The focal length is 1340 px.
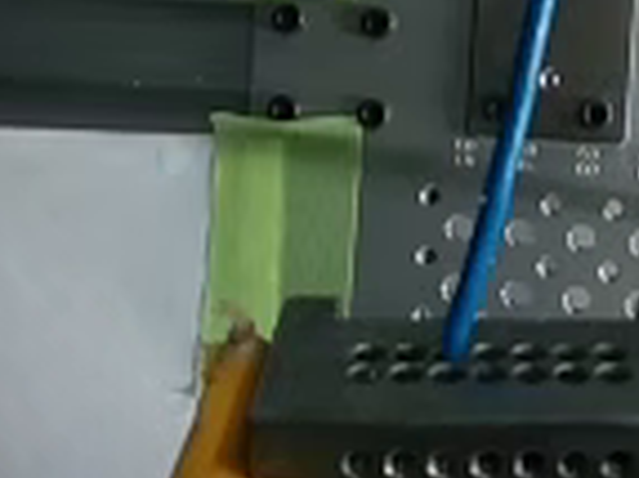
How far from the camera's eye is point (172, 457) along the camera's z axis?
0.466 metres

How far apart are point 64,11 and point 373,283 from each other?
141 millimetres

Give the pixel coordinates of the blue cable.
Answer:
[542, 20]

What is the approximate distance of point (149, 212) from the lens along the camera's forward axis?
46.1cm

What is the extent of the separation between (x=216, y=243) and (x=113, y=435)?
0.249 feet

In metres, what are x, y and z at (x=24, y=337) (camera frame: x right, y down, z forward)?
(-0.100, 0.033, 0.476)

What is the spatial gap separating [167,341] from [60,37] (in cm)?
11.0

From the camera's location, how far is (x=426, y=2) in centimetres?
43.1

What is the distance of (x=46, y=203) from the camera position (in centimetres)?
46.9

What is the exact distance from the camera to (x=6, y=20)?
0.473 metres

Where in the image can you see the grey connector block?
[489, 386]

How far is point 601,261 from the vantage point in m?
0.426

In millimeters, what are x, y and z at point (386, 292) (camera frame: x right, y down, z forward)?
(22, 18, 444)

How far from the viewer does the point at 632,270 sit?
42.4 cm

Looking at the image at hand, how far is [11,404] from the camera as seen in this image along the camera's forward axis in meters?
0.479

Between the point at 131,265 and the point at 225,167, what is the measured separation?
47 millimetres
